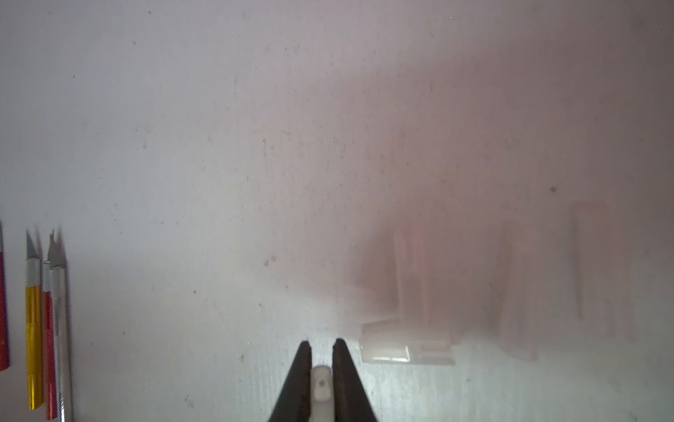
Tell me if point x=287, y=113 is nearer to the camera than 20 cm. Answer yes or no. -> yes
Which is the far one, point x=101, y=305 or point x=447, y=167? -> point x=101, y=305
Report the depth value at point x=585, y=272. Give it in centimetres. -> 10.4
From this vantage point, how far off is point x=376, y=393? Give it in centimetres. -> 12.6
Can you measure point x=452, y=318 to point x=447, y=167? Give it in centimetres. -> 6.4
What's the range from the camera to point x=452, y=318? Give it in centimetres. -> 11.6
